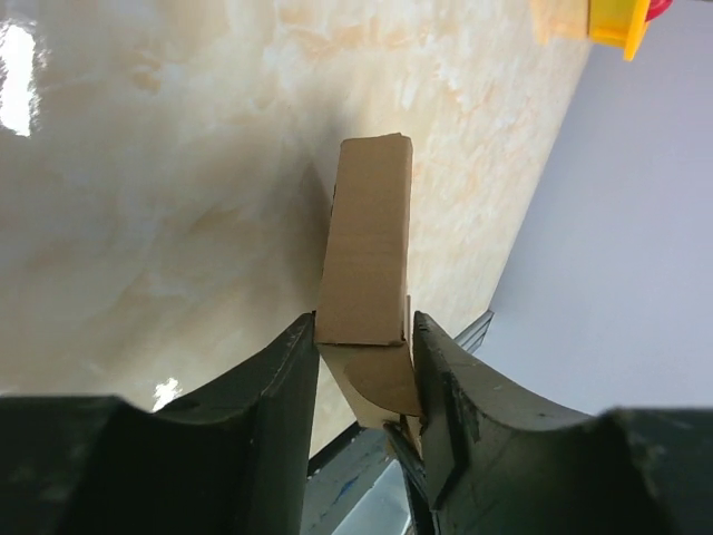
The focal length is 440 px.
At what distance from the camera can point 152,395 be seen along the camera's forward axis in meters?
0.149

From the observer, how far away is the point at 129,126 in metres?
0.106

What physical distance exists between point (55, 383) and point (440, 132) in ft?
0.783

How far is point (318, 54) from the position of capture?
15.3 centimetres

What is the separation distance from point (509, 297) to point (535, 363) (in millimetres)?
134

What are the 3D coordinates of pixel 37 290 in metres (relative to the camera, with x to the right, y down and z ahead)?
(-0.077, 0.005, 0.102)

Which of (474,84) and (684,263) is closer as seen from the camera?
(474,84)

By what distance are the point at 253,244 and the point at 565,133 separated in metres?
0.719

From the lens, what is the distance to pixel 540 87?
0.462m

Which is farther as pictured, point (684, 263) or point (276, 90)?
point (684, 263)

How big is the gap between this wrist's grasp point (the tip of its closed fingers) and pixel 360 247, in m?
0.027

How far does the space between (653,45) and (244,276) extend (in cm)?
77.7

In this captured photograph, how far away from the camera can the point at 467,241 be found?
45.0 cm

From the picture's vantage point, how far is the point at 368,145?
0.160 metres

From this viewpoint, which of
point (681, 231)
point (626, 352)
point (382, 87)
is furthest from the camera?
point (626, 352)

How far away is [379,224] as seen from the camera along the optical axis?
0.146m

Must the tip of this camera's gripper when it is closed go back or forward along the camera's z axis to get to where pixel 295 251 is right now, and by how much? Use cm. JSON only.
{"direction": "forward", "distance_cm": 4.0}

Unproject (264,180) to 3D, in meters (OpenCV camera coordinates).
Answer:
(-0.035, -0.031, 0.155)

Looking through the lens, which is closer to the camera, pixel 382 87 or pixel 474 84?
pixel 382 87

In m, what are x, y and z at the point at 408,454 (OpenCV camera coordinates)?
(0.020, 0.081, 0.190)

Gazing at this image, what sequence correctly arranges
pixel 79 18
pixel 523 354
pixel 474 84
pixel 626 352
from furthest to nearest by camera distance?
pixel 523 354 > pixel 626 352 > pixel 474 84 > pixel 79 18

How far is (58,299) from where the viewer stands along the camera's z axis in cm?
10.7

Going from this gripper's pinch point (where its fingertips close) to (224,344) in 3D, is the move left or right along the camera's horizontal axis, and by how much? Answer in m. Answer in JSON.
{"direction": "left", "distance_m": 0.055}

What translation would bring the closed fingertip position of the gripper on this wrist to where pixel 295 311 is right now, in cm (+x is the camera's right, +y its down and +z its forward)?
(-3.3, 0.2, 6.0)

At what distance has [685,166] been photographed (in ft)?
2.157

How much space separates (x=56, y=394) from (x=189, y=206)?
63 mm

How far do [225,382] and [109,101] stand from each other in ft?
0.229
